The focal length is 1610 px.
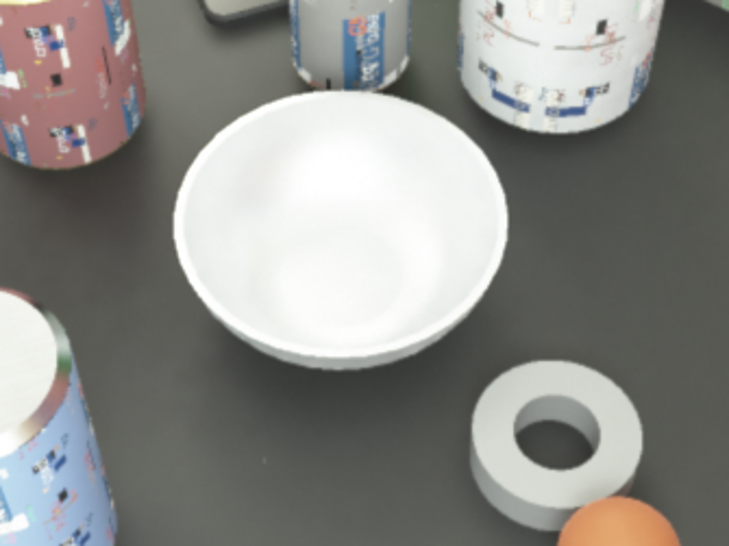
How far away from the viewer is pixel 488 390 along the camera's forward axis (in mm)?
611

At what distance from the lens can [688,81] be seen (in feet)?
2.38

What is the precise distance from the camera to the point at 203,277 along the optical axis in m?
0.63

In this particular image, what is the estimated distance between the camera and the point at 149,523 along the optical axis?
0.60 m

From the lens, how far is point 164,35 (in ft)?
2.43

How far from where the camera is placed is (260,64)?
73.1 centimetres

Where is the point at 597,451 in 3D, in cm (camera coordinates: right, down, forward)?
(8.5, 6.5, 59.6)

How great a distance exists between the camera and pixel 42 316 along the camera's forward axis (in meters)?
0.51

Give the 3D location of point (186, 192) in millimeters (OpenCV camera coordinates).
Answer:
(-71, -32, 632)

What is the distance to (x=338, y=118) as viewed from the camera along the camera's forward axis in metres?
0.67

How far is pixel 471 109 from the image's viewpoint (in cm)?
71.5
